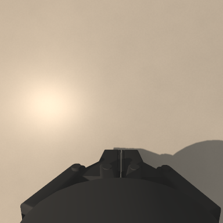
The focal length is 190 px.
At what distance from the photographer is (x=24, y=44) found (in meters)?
0.133

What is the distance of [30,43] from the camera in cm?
13.3

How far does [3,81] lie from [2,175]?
0.066 metres

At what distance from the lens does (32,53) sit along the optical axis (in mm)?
133

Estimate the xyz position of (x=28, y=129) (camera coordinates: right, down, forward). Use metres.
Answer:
(-0.057, 0.013, 0.135)

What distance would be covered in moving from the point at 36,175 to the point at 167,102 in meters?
0.101

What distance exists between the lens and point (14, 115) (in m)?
0.137

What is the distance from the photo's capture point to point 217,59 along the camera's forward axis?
11.1 cm

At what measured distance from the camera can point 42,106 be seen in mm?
133

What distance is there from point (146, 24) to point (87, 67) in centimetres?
4.5

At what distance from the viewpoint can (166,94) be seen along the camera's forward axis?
0.117 meters

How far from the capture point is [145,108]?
120mm

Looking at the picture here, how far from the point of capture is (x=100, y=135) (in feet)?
0.413

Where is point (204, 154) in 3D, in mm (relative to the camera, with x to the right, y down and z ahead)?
(57, 26, 114)

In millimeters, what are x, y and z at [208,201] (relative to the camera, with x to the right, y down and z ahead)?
(36, 34, 70)
